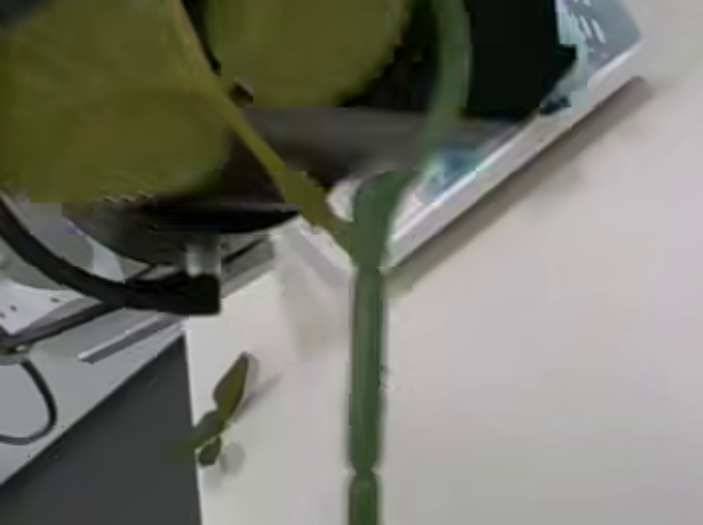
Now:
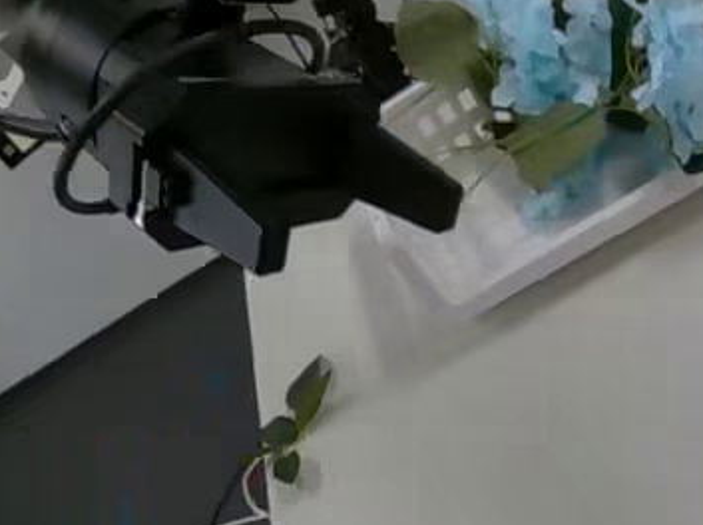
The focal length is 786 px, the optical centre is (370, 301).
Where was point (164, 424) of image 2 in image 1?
[156, 491]
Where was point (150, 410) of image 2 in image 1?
[142, 480]
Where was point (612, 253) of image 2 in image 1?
[495, 208]
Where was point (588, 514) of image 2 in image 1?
[473, 433]
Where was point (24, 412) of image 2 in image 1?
[21, 501]
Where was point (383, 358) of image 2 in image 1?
[298, 342]
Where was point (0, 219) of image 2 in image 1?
out of view
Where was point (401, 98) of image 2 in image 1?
hidden
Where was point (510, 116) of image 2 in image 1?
hidden
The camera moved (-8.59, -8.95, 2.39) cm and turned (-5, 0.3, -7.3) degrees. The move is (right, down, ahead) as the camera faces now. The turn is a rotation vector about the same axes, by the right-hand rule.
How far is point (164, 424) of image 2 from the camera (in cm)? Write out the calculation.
Match in image 1: (156, 491)
Lens distortion: small
With the camera's turn undone = (156, 491) rotated by (5, -0.3, 7.3) degrees = (137, 392)
Disparity in y = 392 - 424 = -32 px
Pixels from centre = 392 - 301 = 91 px
Depth = (focal length * move down - pixels from centre * move ahead) / disparity = (786 * (-8.95) - 91 * 2.39) / (-32) = (-7034.7 - 217.49) / (-32) = -7252.19 / (-32) = 226.6 cm
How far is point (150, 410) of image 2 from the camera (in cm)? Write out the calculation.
Match in image 1: (142, 480)
Lens distortion: small
With the camera's turn undone = (142, 480) rotated by (5, -0.3, 7.3) degrees = (124, 379)
Disparity in y = 379 - 410 = -31 px
Pixels from centre = 379 - 301 = 78 px
Depth = (focal length * move down - pixels from centre * move ahead) / disparity = (786 * (-8.95) - 78 * 2.39) / (-31) = (-7034.7 - 186.42) / (-31) = -7221.12 / (-31) = 232.9 cm
